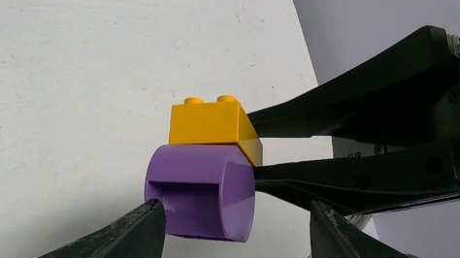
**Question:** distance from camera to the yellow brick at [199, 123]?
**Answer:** About 16.8 cm.

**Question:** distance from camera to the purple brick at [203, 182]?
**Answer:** About 14.4 cm.

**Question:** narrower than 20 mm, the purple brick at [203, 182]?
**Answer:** No.

